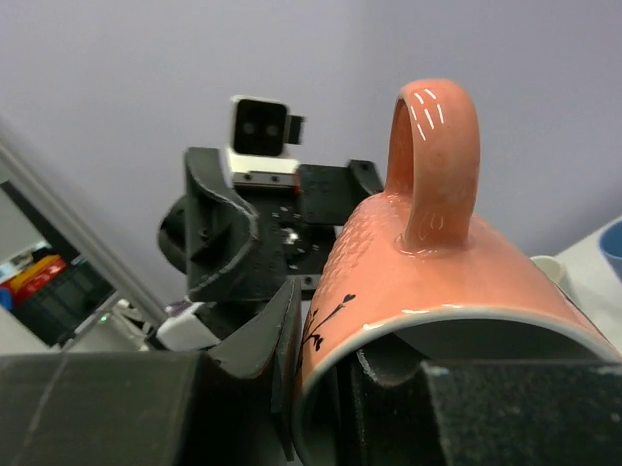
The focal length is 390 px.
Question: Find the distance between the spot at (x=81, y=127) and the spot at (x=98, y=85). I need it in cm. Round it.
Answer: 8 centimeters

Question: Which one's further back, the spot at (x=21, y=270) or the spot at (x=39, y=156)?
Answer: the spot at (x=21, y=270)

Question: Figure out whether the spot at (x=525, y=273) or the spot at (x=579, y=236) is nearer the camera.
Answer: the spot at (x=525, y=273)

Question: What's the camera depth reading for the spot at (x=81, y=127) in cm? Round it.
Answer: 65 centimeters

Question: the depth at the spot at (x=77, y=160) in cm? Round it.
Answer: 66 centimeters

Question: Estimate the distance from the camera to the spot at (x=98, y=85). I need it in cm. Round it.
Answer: 63 centimeters

